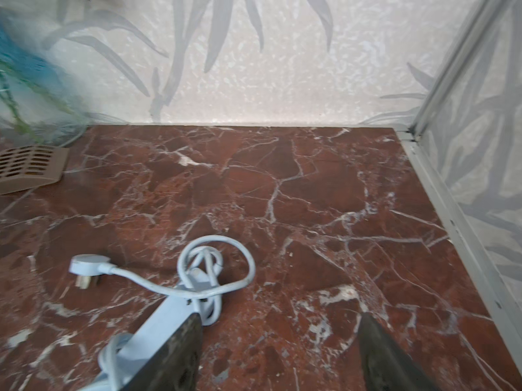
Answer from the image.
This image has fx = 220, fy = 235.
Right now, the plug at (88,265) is 294 mm from the gripper tips.
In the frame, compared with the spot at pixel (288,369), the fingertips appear higher.
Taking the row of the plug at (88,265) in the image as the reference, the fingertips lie below it.
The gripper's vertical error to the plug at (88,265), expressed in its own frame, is 104 mm down.
